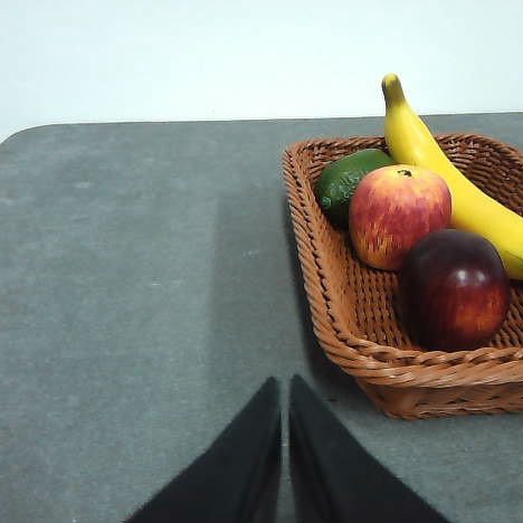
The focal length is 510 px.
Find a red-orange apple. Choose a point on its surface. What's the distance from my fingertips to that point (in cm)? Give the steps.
Where the fingertips would meet: pixel (289, 390), depth ≈ 12.3 cm
Red-orange apple: pixel (400, 203), depth ≈ 32.6 cm
Ahead = object depth - fingertip depth = 32.6 - 12.3 = 20.3 cm
Right of the fingertips ≈ 7.3 cm
Down from the fingertips ≈ -7.1 cm
Straight-line distance = √(ahead² + right² + down²) = √(20.3² + 7.3² + (-7.1)²) = 22.7 cm
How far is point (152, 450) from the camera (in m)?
0.250
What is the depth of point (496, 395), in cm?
24.9
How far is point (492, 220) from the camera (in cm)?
34.7
